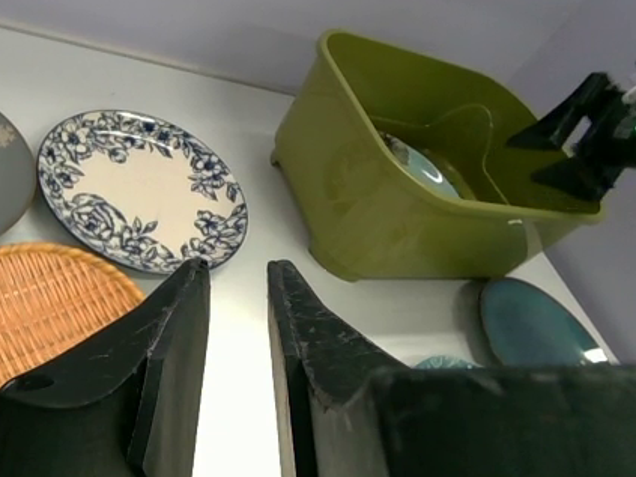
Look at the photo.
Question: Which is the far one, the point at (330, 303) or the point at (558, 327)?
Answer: the point at (558, 327)

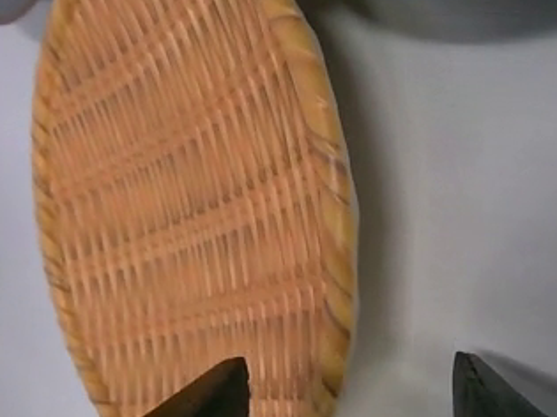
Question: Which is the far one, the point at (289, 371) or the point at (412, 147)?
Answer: the point at (289, 371)

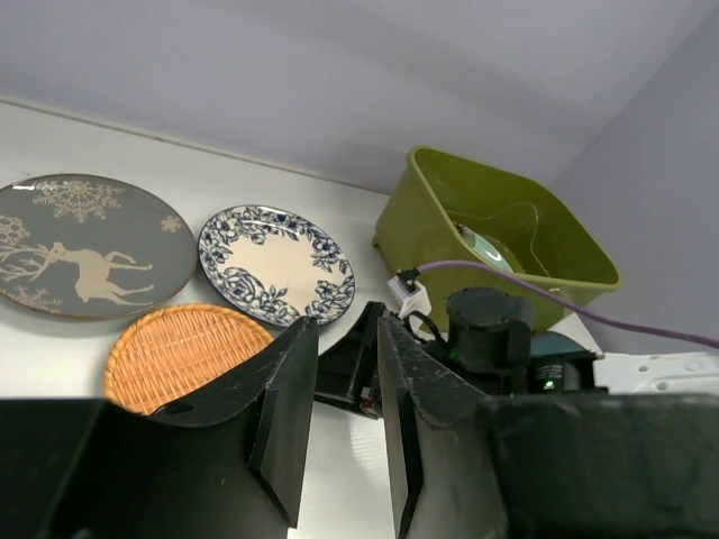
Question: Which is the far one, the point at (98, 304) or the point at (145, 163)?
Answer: the point at (145, 163)

